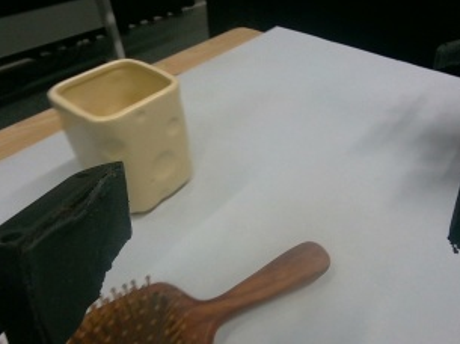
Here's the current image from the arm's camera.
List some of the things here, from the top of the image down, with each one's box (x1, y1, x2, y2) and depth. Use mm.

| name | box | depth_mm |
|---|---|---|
| yellow ceramic cup | [48, 59, 192, 213] | 238 |
| wooden hairbrush | [68, 241, 330, 344] | 221 |

